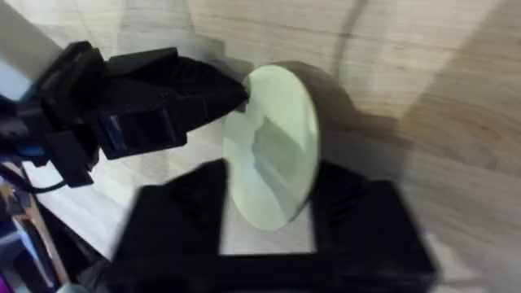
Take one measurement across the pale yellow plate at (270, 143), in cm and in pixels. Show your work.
True size ≈ 11.0 cm
Opposite edges: (271, 65), (271, 229)
Apparent size = 229 − 65 = 164 px
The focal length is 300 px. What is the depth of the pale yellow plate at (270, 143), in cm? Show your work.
Distance = focal length × true size / apparent size = 300 × 11.0 / 164 = 20.1 cm
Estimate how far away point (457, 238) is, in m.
0.18
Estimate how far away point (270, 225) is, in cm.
20.1
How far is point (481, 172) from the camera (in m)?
0.16
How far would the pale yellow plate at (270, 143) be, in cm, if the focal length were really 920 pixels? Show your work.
Distance = focal length × true size / apparent size = 920 × 11.0 / 164 = 61.7 cm
